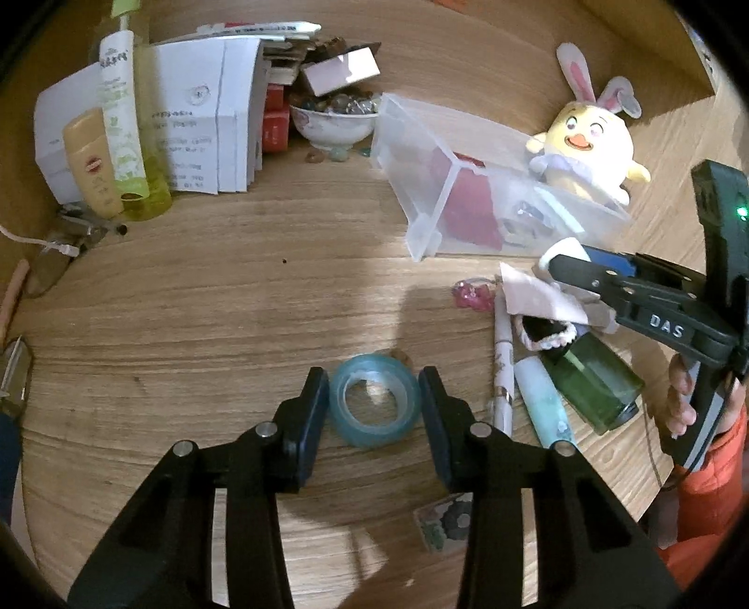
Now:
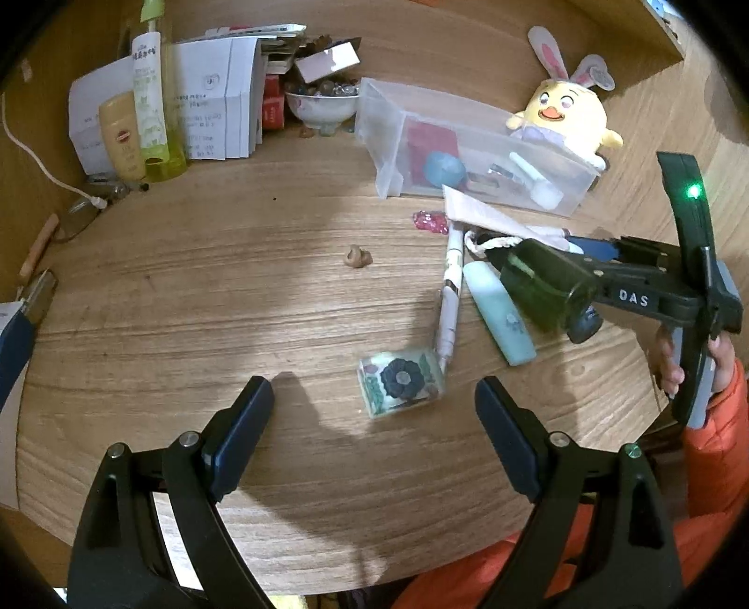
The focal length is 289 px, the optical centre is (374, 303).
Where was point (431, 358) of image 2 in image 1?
hidden
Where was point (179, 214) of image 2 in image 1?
[165, 278]
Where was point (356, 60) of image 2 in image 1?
[376, 70]
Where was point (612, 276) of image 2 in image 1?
moved
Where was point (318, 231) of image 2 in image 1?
[345, 317]
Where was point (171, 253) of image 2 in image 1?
[160, 342]
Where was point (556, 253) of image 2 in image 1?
[610, 349]
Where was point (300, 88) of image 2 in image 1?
[309, 102]
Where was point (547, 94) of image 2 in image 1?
[574, 119]
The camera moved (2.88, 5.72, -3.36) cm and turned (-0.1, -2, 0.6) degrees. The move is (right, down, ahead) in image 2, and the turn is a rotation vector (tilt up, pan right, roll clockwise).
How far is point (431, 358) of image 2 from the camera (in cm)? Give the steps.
Same point in image 1: hidden, so can't triangulate
Depth by eye ≈ 13.2 cm
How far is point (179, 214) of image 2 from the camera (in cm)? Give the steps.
Same point in image 1: (165, 278)
Lens distortion: too large to triangulate
Depth by eye ≈ 18.7 cm
